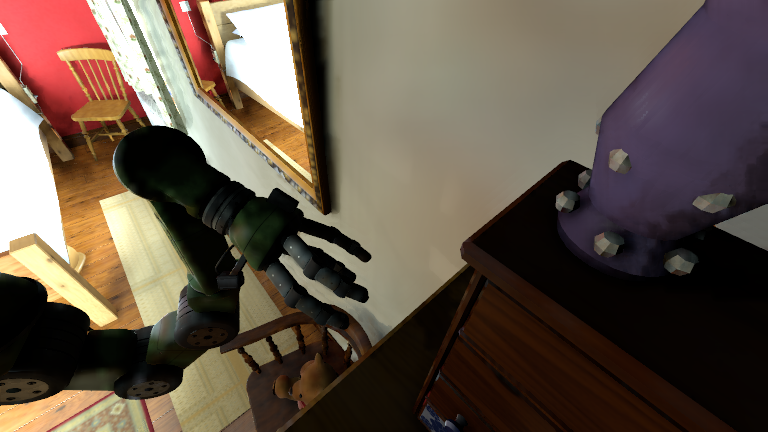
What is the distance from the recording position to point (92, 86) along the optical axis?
2935 millimetres

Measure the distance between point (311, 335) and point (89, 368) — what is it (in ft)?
5.06

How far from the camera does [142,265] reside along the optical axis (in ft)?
7.31

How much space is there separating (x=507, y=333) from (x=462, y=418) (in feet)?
0.40

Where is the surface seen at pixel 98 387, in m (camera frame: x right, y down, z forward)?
(-0.483, 0.290, 0.523)

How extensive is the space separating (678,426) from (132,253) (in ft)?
9.68

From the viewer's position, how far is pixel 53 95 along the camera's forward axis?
9.520ft

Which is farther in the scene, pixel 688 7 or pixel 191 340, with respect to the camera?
pixel 191 340

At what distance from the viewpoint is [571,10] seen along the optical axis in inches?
12.87

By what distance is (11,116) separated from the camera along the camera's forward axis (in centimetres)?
230.4

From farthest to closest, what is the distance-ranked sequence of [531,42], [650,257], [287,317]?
[287,317] → [531,42] → [650,257]

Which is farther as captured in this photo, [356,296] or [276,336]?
[276,336]

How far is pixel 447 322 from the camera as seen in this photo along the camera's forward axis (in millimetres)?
387

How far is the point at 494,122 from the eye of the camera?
44.9 centimetres

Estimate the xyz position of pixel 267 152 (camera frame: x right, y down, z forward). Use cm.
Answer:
(-42.9, -23.4, 113.9)

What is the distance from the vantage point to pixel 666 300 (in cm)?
11.7

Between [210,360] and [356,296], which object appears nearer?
[356,296]

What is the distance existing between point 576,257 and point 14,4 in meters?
4.20

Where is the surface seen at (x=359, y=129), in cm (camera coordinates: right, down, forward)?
(-5.6, -19.6, 70.3)

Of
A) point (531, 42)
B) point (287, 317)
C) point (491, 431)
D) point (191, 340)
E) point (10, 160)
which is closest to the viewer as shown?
point (491, 431)

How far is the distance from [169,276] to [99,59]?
226.5 centimetres

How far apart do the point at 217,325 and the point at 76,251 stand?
267.9cm

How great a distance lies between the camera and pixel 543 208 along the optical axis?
15.1 cm
